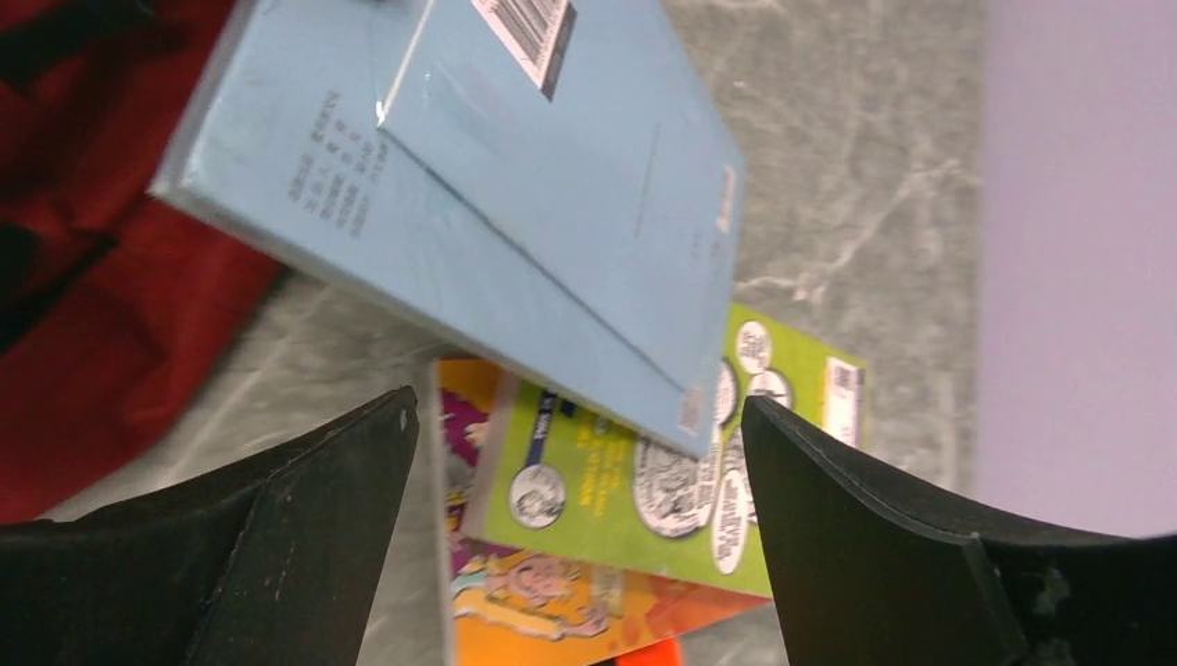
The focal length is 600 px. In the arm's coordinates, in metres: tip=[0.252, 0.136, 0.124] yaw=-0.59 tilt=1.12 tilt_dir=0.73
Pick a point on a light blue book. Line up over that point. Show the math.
Light blue book: at (283, 167)
Where the gripper would land: (466, 420)
Error right in the image ≈ -0.067 m
Error up in the image ≈ 0.034 m
Image right, in the arm's axes = (cos(yaw), sin(yaw)) = (cos(-0.59), sin(-0.59)) = (0.831, -0.556)
Image up, in the arm's axes = (-sin(yaw), cos(yaw)) = (0.556, 0.831)
Move = error right · image right + error up · image up = -0.067 · (0.831, -0.556) + 0.034 · (0.556, 0.831) = (-0.037, 0.066) m
Target = tip + move = (0.252, 0.136) + (-0.037, 0.066) = (0.215, 0.202) m
Length of the move = √((-0.037)² + 0.066²) = 0.076 m
Lined up before the move (within 0.02 m)? 0.076 ≥ 0.02, so no
